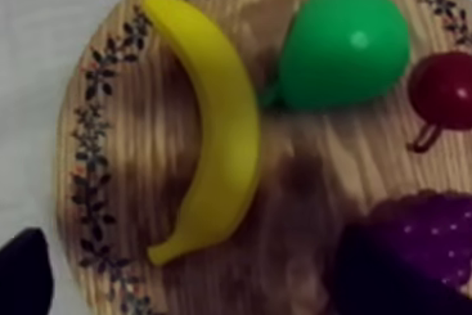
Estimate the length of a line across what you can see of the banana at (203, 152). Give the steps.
True size ≈ 12.6 cm
Opposite edges: (200, 11), (205, 247)
Size in the image = sqrt((205 - 200)^2 + (247 - 11)^2) = 236 px
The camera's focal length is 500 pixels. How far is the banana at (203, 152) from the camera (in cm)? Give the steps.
Depth = focal length * true size / size in the image = 500 * 12.6 / 236 = 26.7 cm
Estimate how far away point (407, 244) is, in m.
0.236
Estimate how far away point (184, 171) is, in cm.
27.8
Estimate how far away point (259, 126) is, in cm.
25.7
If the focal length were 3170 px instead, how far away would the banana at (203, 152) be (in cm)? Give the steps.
Depth = focal length * true size / size in the image = 3170 * 12.6 / 236 = 169.2 cm
